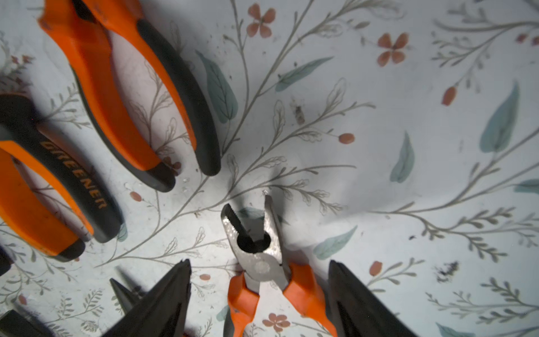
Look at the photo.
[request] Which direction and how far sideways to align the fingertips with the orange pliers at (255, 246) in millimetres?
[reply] 4 left
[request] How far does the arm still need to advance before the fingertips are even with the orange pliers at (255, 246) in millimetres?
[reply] 18
